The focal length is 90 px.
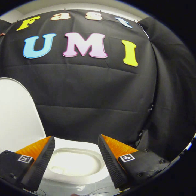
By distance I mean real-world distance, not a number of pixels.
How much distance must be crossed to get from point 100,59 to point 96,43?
17.7 cm

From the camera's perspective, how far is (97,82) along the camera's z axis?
70.2cm

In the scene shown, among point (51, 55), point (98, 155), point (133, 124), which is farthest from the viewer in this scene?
point (133, 124)

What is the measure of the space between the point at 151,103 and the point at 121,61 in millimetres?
574

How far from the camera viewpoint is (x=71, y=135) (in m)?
0.73

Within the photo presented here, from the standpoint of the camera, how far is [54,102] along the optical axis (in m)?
0.65

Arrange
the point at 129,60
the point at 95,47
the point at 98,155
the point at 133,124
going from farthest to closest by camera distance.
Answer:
the point at 133,124 → the point at 129,60 → the point at 95,47 → the point at 98,155

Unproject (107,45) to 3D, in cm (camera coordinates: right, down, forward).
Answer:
(11.3, -53.1, 66.5)

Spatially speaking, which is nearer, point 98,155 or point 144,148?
point 98,155

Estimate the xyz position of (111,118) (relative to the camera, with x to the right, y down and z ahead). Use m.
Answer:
(0.123, 0.204, 0.776)

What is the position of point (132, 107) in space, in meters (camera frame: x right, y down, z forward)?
(0.332, 0.102, 0.805)

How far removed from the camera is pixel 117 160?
0.246 feet

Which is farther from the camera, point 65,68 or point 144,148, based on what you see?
point 144,148

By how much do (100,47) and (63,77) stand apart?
439 millimetres

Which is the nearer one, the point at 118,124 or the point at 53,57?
the point at 53,57

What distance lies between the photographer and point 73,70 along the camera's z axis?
649 millimetres

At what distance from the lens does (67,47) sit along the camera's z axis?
60.6 centimetres

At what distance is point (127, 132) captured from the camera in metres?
0.86

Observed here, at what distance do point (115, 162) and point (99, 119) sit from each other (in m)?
0.70

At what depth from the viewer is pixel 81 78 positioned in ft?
2.21

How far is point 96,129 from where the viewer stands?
76.7 cm

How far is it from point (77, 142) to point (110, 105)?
439 mm

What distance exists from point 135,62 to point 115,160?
0.89 metres
